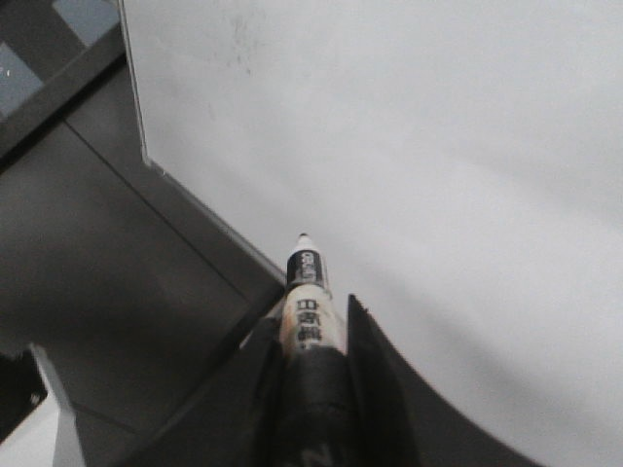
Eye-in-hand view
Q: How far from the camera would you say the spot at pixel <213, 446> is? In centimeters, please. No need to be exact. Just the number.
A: 7
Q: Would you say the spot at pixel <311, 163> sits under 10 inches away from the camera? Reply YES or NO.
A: NO.
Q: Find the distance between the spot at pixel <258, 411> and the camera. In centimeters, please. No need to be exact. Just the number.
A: 7
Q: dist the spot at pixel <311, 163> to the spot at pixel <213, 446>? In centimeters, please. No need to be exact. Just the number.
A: 41
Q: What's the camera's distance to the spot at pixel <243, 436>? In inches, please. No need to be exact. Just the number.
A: 3
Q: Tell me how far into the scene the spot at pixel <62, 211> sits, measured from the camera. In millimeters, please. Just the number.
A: 891
